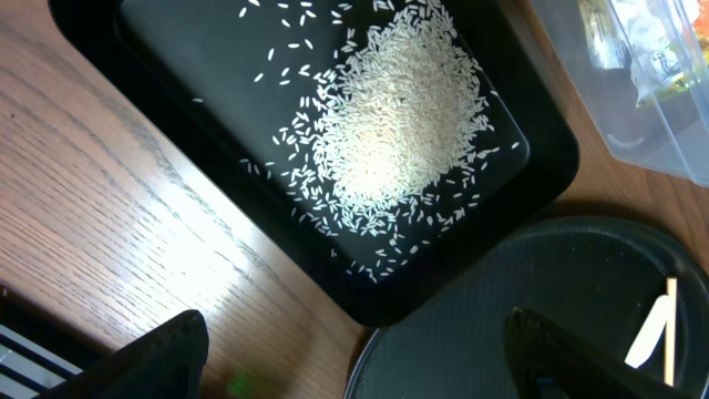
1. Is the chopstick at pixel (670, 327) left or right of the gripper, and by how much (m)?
Right by 0.291 m
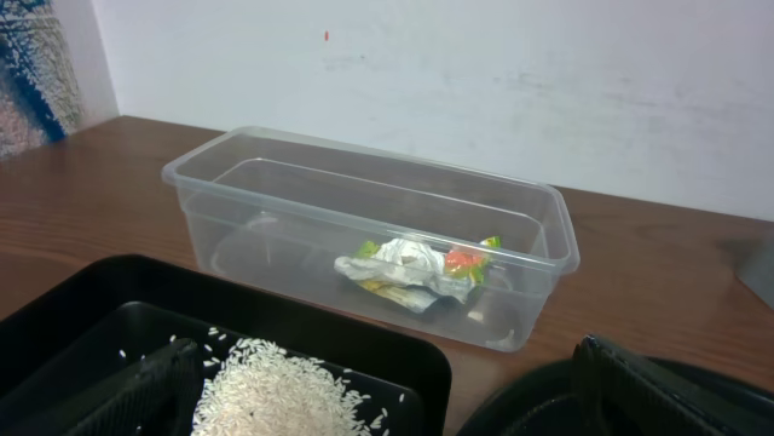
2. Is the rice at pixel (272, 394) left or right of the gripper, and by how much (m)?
Left by 0.080 m
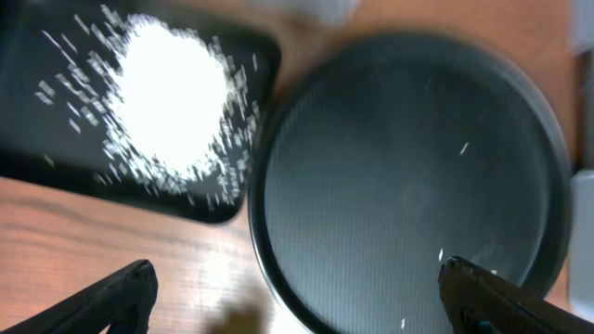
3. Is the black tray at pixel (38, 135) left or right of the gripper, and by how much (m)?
Left by 0.255 m
